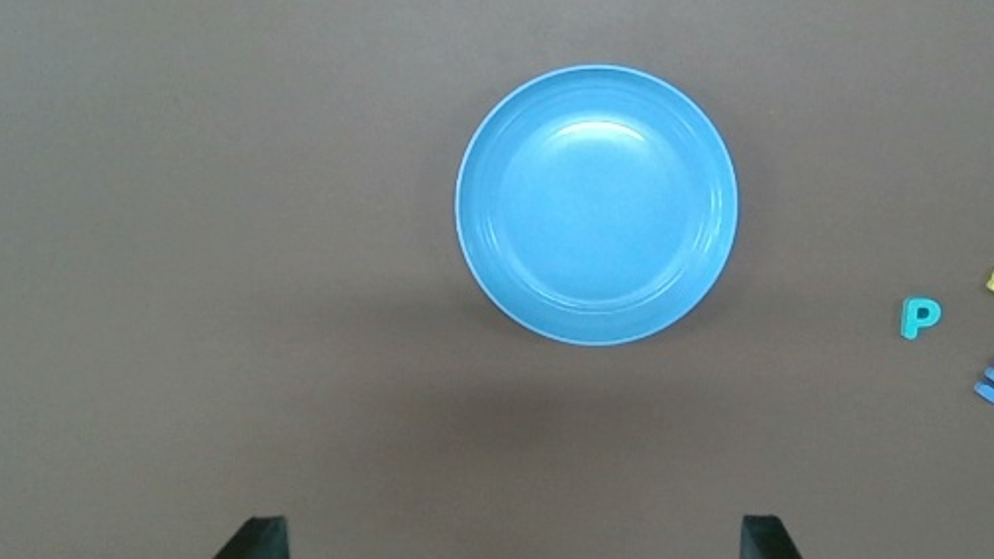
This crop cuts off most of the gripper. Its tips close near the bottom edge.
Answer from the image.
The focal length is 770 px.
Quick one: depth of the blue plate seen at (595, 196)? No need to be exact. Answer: Around 55 cm
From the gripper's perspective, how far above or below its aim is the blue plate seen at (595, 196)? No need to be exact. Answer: 6 cm up
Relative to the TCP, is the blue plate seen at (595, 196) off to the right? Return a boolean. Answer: True
